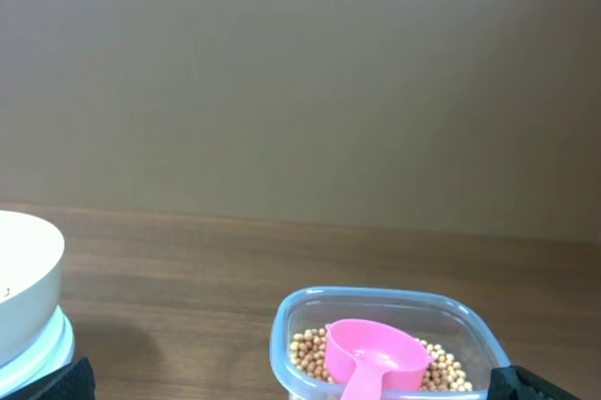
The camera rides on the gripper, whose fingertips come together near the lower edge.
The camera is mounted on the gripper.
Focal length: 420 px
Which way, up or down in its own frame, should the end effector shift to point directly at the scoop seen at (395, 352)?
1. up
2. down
2.
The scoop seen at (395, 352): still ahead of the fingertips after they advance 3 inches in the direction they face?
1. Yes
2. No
1.
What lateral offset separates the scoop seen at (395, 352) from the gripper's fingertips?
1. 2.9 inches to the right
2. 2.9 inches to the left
1.
